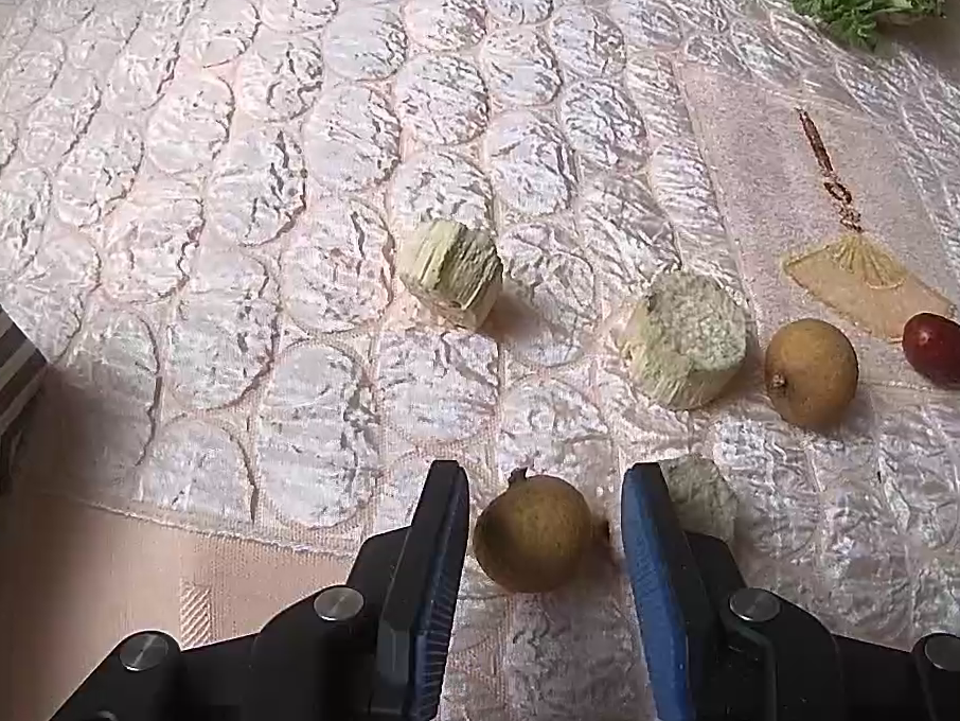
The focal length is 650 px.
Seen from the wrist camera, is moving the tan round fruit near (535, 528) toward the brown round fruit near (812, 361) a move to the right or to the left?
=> Right.
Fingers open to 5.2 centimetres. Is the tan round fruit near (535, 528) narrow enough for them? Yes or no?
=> Yes.
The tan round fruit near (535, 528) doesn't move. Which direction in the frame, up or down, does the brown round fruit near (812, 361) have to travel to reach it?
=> Down.
